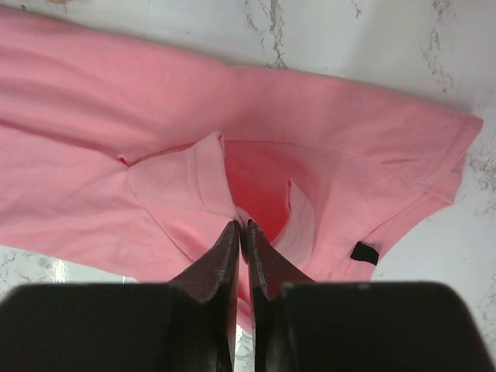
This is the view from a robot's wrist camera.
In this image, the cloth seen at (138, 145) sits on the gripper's left.
